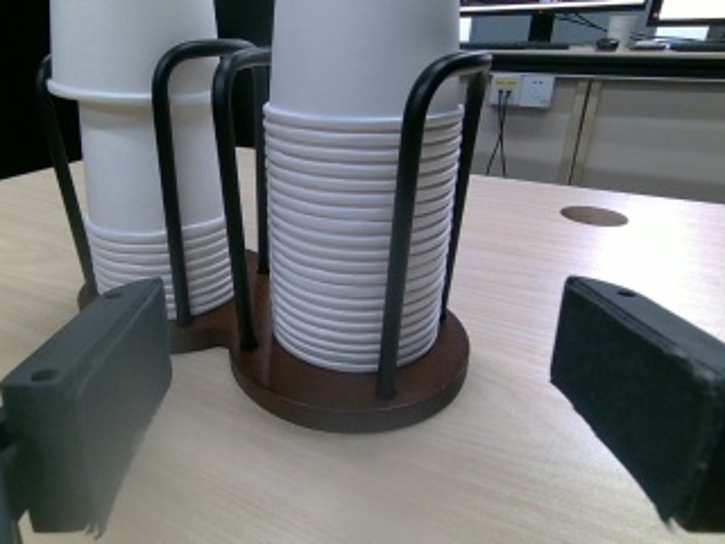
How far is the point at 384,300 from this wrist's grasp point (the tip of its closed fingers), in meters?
0.071

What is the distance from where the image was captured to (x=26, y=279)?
11.06 inches

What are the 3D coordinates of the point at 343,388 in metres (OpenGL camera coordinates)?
(-0.008, -0.045, -0.188)

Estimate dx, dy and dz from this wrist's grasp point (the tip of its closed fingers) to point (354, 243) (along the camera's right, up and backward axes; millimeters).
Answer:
(-2, 18, -59)

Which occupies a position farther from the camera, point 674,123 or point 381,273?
point 674,123

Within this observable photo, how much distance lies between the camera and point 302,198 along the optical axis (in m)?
0.171

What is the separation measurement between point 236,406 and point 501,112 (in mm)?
1494

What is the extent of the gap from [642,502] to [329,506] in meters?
0.099

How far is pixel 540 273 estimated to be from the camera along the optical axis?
31.1 centimetres

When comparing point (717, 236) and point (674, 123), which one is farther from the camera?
point (674, 123)

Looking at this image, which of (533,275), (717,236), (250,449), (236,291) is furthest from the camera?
(717,236)

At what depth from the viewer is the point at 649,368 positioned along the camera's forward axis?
0.218 ft

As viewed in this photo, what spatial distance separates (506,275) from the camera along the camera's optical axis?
30.7 cm

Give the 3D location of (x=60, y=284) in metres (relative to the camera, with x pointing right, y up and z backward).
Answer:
(-0.182, -0.008, -0.279)

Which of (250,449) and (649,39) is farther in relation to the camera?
(649,39)

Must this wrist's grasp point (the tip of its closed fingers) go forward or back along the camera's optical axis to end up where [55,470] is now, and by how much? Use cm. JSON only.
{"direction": "back", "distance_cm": 5.1}

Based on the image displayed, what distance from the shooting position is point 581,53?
1.386 metres

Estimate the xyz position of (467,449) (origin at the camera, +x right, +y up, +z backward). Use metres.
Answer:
(0.037, -0.063, -0.179)

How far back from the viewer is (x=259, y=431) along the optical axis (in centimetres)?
18.0

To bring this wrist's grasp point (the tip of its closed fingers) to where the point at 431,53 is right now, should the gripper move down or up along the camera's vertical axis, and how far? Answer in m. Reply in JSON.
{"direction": "up", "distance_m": 0.077}

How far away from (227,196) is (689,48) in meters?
1.541

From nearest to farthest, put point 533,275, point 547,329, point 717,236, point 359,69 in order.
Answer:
point 359,69 < point 547,329 < point 533,275 < point 717,236

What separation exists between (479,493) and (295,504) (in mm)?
59

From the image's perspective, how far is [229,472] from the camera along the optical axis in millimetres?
163

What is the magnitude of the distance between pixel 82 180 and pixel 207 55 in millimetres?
364

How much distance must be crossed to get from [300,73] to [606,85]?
1.478 metres

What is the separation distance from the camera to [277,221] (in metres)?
0.186
